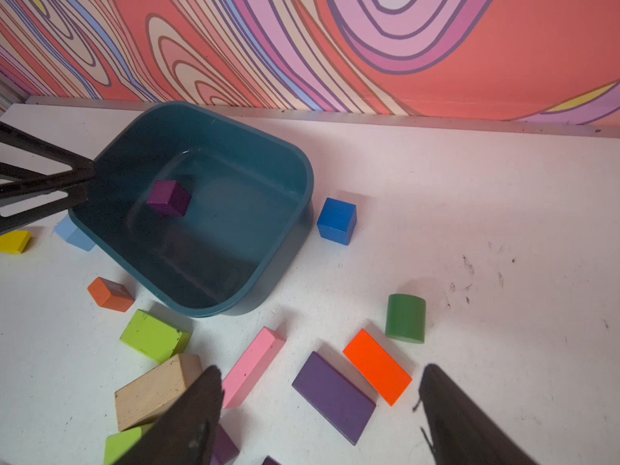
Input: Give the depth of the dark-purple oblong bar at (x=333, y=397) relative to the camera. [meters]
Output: 0.205 meters.
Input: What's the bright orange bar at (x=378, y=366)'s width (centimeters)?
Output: 2.5 centimeters.
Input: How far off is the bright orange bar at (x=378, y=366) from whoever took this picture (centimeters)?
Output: 20.7 centimeters.
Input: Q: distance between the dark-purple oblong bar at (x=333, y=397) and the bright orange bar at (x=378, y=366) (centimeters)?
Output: 4.1 centimeters.
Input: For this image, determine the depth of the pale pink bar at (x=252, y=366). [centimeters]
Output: 21.0 centimeters.
